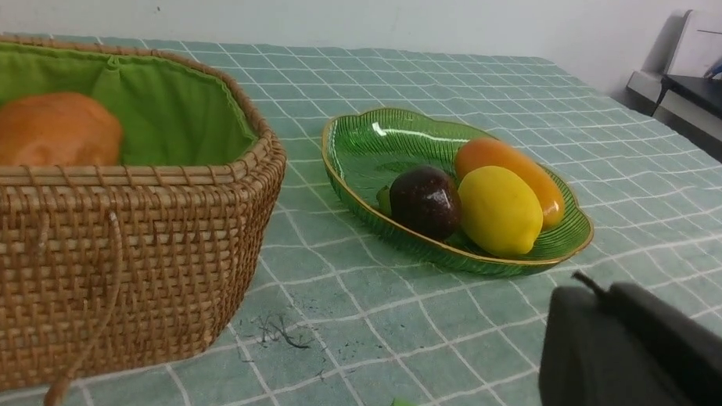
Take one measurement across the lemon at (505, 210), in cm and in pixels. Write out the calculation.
Real span ~ 6.1 cm
Opposite edges: (463, 215), (540, 207)
Span in the image = sqrt((540 - 463)**2 + (215 - 207)**2) = 77 px
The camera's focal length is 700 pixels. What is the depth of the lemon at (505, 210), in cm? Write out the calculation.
Distance from the camera = focal length * real span / span in the image = 700 * 6.1 / 77 = 55.5 cm
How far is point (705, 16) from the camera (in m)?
1.33
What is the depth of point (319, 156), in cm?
65.7
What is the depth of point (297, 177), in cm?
61.4
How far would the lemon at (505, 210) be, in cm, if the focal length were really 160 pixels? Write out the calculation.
Distance from the camera = focal length * real span / span in the image = 160 * 6.1 / 77 = 12.7 cm
